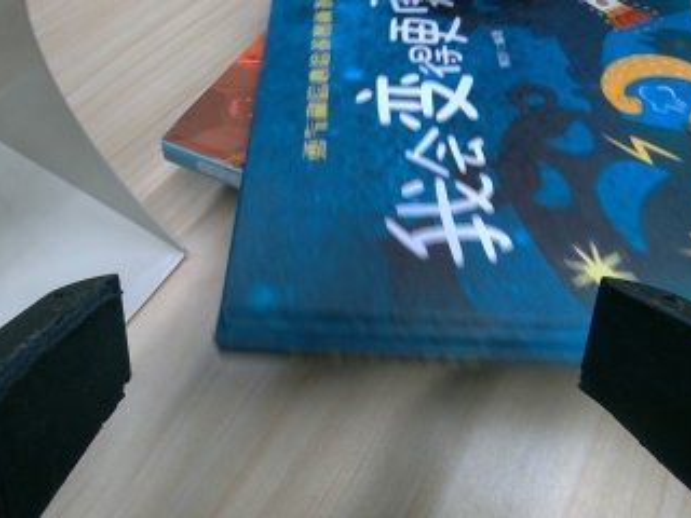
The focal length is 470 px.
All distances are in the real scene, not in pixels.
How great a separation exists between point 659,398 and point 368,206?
79 mm

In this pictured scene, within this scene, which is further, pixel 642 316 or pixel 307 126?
pixel 307 126

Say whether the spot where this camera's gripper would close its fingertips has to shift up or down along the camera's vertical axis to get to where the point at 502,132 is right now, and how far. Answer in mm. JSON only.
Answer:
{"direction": "up", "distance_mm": 48}

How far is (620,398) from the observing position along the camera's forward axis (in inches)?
3.22

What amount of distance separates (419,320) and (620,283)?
49 millimetres

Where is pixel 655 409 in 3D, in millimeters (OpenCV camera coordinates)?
(48, 23, 76)

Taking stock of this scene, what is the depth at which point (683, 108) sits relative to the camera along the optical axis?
16.9 centimetres

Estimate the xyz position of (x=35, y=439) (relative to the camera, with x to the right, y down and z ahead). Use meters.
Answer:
(-0.040, 0.023, 0.058)

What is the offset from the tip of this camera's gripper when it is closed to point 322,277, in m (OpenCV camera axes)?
(-0.008, -0.003, 0.012)

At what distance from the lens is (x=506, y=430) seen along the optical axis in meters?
0.153

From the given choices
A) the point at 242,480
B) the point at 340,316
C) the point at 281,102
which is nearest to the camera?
the point at 340,316

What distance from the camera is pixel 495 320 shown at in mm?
121

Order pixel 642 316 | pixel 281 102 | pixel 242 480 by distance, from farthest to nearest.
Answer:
pixel 281 102 > pixel 242 480 > pixel 642 316

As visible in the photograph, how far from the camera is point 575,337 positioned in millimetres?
108

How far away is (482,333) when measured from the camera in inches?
4.74

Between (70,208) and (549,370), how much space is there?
0.193 meters

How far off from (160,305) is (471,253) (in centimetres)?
11.0

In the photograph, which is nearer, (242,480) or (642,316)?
(642,316)

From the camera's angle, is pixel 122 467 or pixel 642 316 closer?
pixel 642 316

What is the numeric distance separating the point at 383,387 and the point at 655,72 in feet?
0.499

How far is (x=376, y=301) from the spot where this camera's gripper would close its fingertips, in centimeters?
1.2

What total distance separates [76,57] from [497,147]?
8.60 inches

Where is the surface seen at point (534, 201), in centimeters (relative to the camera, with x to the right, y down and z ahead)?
(5.3, -1.6, 13.5)

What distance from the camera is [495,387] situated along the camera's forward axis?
160 millimetres

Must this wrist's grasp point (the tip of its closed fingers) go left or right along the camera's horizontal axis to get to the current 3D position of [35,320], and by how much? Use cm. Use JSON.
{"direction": "left", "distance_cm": 4.6}

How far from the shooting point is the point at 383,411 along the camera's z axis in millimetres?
154

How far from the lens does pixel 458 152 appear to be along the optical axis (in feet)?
0.484
